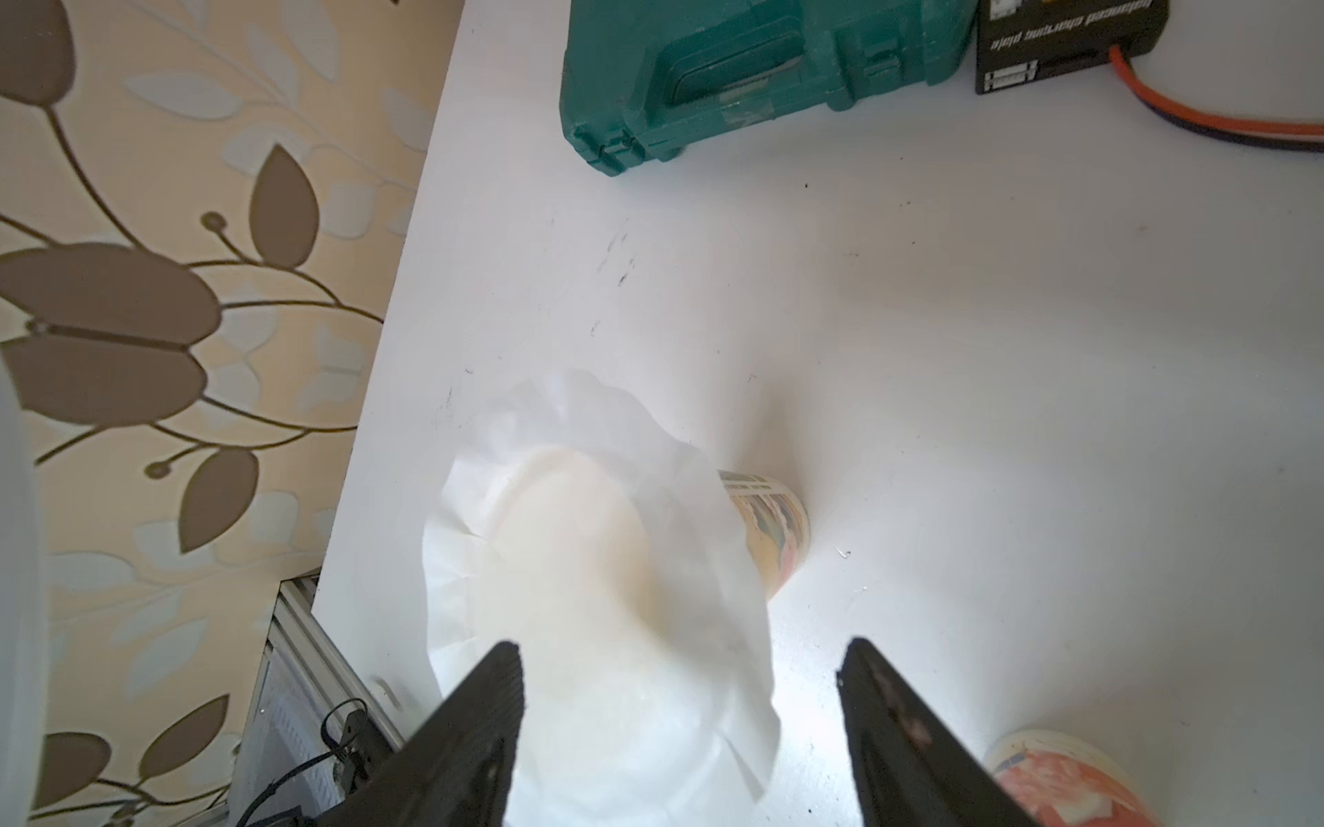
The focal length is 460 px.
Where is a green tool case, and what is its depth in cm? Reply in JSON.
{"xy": [678, 70], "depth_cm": 29.7}
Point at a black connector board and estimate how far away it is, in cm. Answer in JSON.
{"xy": [1041, 38], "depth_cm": 21.6}
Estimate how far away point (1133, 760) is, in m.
0.188
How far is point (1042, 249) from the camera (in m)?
0.221
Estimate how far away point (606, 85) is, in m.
0.302
